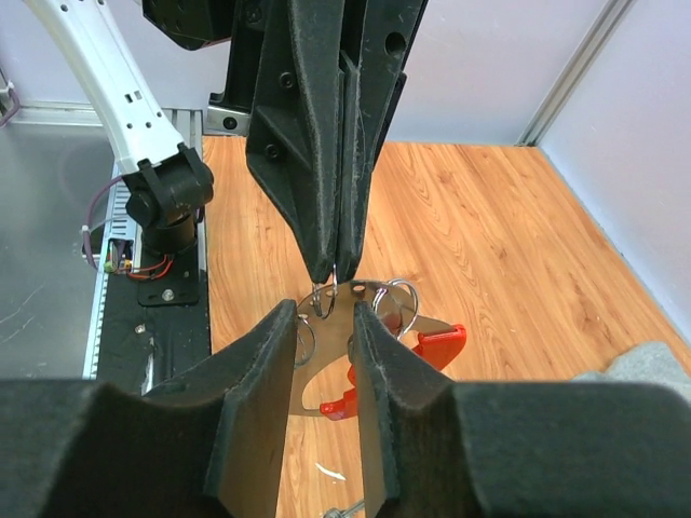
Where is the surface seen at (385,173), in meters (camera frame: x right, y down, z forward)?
(0.079, -0.150, 0.760)

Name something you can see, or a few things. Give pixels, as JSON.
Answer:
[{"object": "keyring", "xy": [308, 343]}, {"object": "red clip", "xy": [437, 343]}]

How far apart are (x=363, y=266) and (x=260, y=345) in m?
0.516

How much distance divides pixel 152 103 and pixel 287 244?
25.5 centimetres

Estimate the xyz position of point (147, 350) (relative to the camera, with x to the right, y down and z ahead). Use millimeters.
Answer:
(-217, 105, 466)

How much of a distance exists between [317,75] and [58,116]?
2.360ft

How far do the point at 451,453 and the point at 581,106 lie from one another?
39.02 inches

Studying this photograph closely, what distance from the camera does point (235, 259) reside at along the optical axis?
1.878 feet

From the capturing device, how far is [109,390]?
3.5 cm

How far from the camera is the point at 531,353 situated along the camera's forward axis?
57.8 cm

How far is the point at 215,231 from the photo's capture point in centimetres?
59.5

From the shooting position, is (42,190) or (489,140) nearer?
(42,190)

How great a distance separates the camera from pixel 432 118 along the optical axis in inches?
34.30

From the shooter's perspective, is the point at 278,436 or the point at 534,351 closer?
the point at 278,436

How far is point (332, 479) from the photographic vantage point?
0.427 metres

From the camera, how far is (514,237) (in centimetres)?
72.1

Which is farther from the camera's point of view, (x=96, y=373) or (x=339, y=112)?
(x=96, y=373)

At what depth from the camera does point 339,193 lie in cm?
13.4
